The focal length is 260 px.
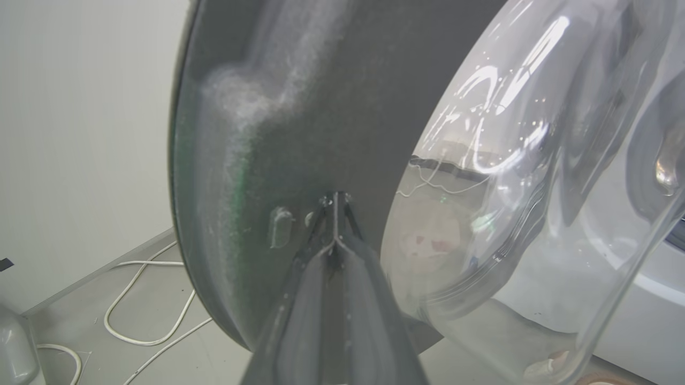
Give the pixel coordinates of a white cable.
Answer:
(109, 310)

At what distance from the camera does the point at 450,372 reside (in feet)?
1.70

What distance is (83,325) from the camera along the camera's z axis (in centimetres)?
71.8

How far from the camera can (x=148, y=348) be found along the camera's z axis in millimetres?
666

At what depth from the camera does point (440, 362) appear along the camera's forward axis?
0.53m
